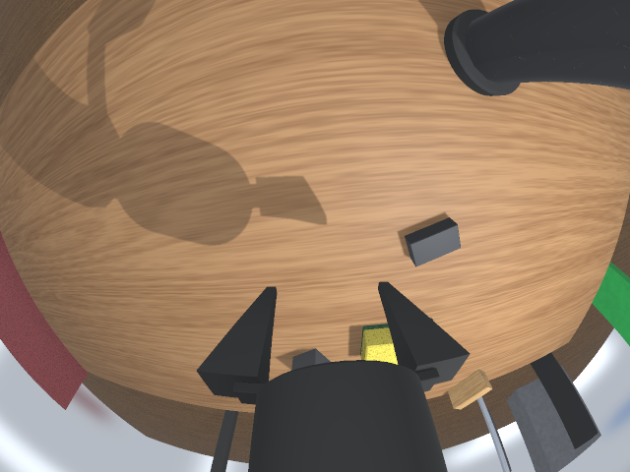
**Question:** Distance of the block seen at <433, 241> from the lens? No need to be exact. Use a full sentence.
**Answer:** The camera sees the block seen at <433, 241> at a depth of 0.22 meters.

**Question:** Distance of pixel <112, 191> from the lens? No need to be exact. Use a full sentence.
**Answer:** The camera sees pixel <112, 191> at a depth of 0.22 meters.

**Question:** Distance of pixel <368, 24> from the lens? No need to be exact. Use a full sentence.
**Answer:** The camera sees pixel <368, 24> at a depth of 0.15 meters.

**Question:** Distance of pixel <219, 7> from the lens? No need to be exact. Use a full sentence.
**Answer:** The camera sees pixel <219, 7> at a depth of 0.14 meters.

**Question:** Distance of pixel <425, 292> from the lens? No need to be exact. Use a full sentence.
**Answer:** The camera sees pixel <425, 292> at a depth of 0.27 meters.

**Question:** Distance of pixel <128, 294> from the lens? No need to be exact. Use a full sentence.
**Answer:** The camera sees pixel <128, 294> at a depth of 0.29 meters.

